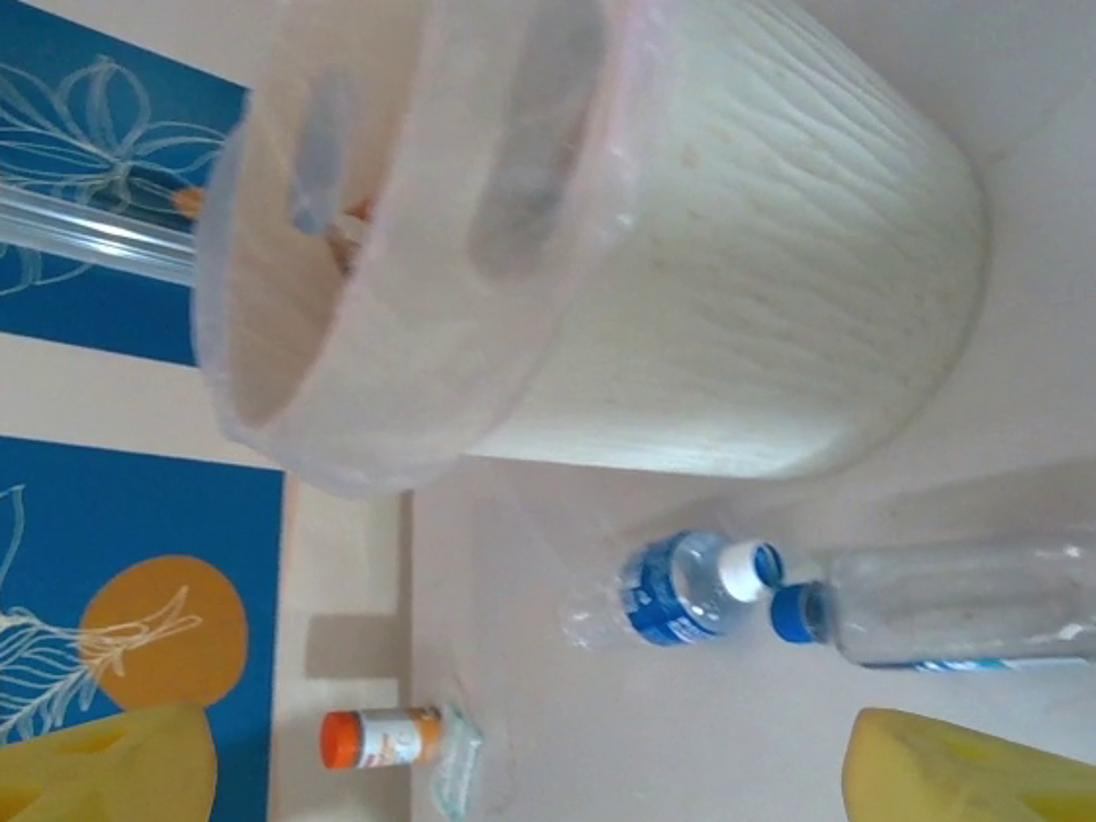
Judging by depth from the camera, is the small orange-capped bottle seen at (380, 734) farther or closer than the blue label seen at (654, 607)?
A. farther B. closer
A
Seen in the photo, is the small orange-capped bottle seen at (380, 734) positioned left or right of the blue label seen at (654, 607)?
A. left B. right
A
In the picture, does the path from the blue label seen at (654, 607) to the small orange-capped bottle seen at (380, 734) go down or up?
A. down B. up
A
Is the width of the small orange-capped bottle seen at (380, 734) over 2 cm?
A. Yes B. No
A
